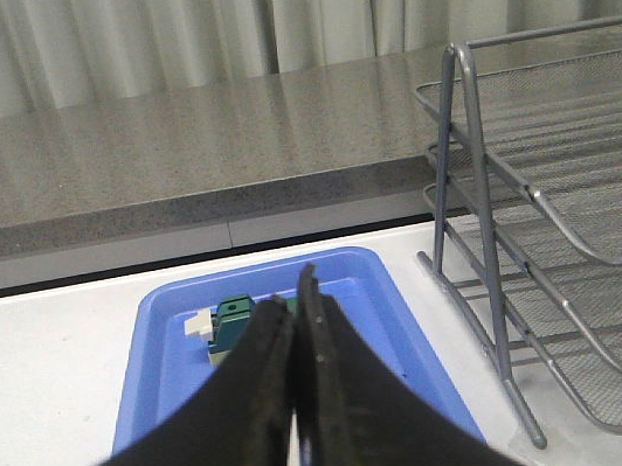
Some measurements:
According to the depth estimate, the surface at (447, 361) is 52.0 cm from the camera.
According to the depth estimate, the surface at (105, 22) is 111.9 cm from the camera.
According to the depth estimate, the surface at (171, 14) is 113.4 cm from the camera.
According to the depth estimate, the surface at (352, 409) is 7.6 cm from the camera.
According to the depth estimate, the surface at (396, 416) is 7.6 cm from the camera.
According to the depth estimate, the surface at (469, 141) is 42.4 cm from the camera.
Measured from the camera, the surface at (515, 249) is 41.3 cm away.
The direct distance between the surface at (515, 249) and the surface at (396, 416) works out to 36.2 cm.
